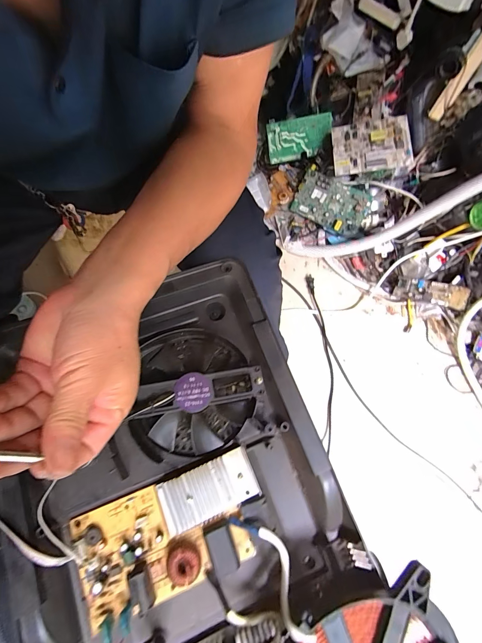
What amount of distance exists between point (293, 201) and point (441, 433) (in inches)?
30.20

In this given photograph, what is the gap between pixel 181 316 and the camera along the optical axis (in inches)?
13.33

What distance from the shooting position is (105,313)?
21.7cm

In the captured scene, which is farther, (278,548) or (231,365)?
(231,365)

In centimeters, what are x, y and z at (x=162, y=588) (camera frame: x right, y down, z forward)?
(-6.9, 23.2, 26.7)

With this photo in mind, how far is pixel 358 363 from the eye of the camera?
847 millimetres

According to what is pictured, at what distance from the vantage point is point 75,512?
11.03 inches

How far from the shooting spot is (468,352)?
0.84 metres

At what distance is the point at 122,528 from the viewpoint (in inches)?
10.92

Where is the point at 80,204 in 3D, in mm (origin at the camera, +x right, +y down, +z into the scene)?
(-278, -203, 532)

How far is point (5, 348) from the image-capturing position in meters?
0.30

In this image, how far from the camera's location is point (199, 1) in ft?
0.70

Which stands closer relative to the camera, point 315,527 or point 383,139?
point 315,527

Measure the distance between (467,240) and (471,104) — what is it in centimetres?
32.8

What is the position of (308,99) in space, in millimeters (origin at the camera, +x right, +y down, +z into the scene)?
(192, -634, 877)

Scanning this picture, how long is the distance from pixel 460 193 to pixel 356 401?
581 millimetres

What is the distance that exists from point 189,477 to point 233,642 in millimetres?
138

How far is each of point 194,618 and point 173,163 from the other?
1.377 feet

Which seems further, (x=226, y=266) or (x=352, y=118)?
(x=352, y=118)

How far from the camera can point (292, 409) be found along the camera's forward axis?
0.29 metres

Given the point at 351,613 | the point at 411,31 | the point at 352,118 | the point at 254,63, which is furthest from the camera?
the point at 352,118

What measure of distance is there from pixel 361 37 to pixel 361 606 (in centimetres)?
112.2

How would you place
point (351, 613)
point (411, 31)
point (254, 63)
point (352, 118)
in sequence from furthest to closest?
point (352, 118)
point (411, 31)
point (254, 63)
point (351, 613)
